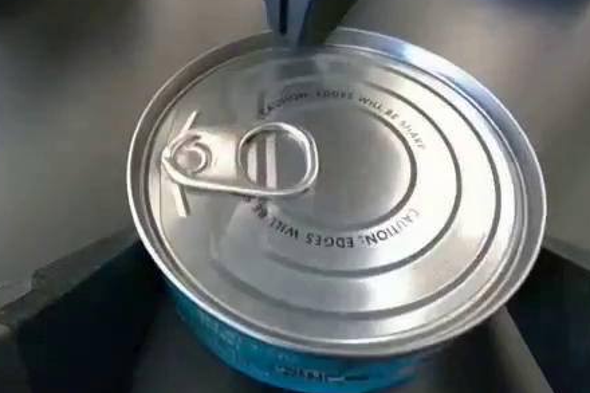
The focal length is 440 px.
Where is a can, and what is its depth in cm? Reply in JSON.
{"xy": [338, 188], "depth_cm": 8.3}
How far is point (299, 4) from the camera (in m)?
0.10
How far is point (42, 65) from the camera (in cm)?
15.5
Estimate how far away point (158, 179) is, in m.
0.08
